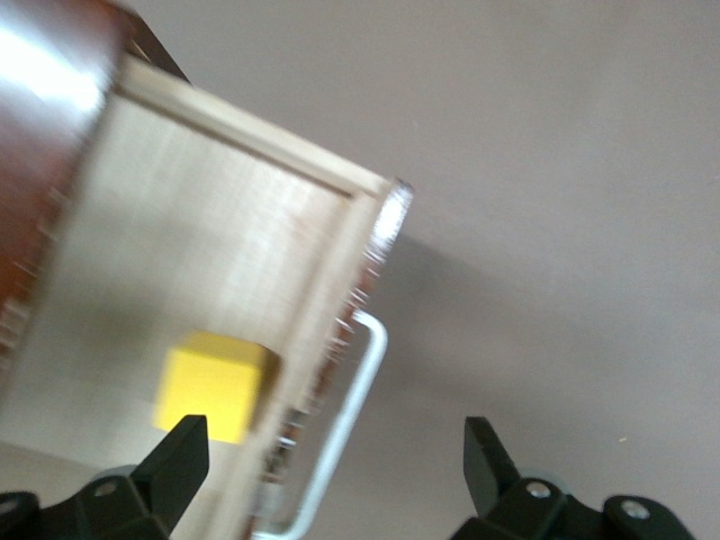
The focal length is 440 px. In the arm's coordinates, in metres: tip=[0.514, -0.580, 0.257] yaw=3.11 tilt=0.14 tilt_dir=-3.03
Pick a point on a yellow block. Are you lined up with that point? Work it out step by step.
Yellow block: at (216, 376)
Spot straight below the gripper: (325, 376)
Error right in the image: about -0.059 m
Error up in the image: about 0.004 m
Image right, in the arm's axes = (cos(yaw), sin(yaw)) = (cos(3.11), sin(3.11)) = (-1.000, 0.032)
Image up, in the arm's axes = (-sin(yaw), cos(yaw)) = (-0.032, -1.000)
Move = error right * image right + error up * image up = -0.059 * (-1.000, 0.032) + 0.004 * (-0.032, -1.000) = (0.059, -0.006) m
Target = tip + move = (0.514, -0.580) + (0.059, -0.006) = (0.573, -0.586) m
Distance to move = sqrt(0.059^2 + (-0.006)^2) = 0.059 m
Lined up (within 0.02 m)? 0.059 >= 0.02, so no
